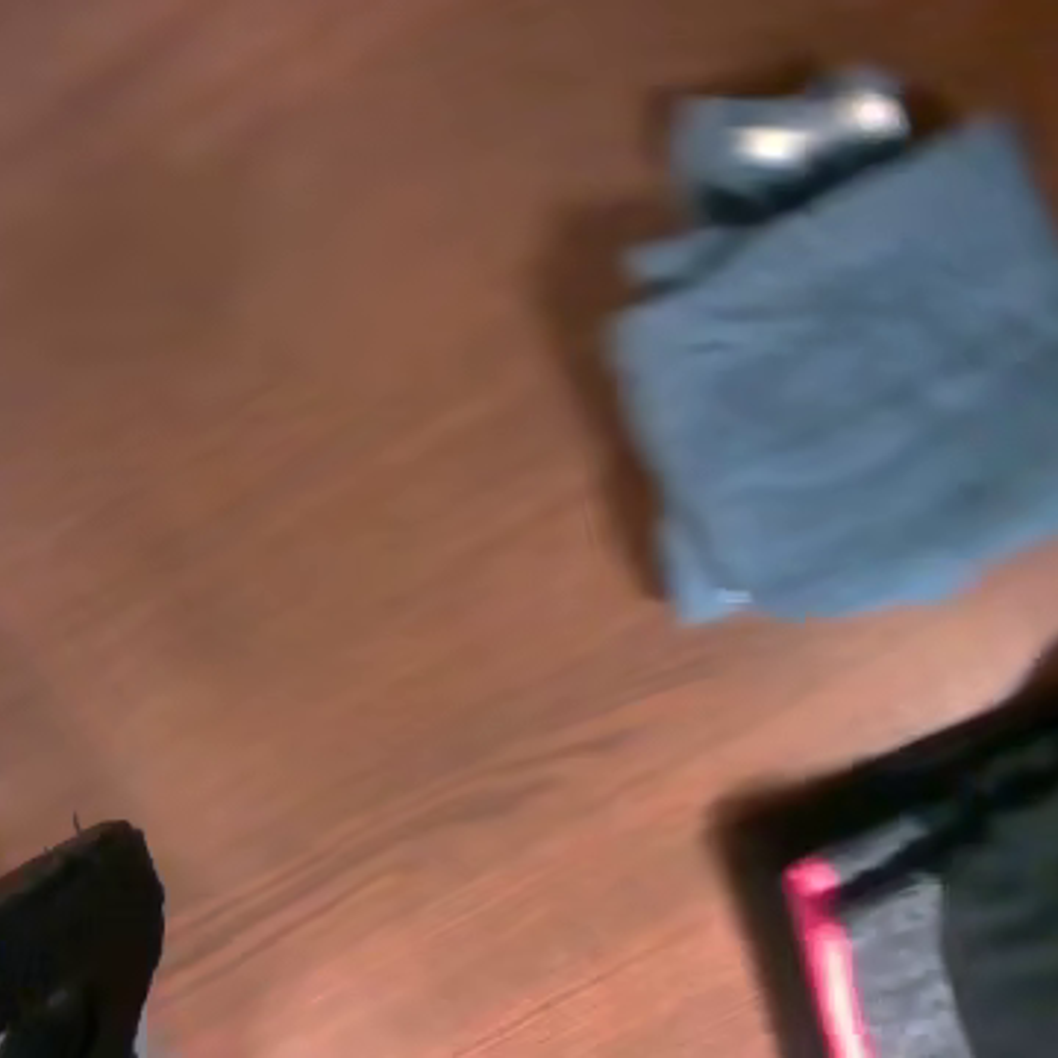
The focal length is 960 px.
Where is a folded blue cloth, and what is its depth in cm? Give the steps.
Pixel: (897, 371)
Endpoints: (793, 204), (942, 593)
Apparent size = sqrt((942 - 793)**2 + (593 - 204)**2) = 417 px
Physical size ~ 13.8 cm
Depth = focal length * physical size / apparent size = 960 * 13.8 / 417 = 31.8 cm
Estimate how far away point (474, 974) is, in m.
0.363
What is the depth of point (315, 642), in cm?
36.4
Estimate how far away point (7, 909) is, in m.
0.073
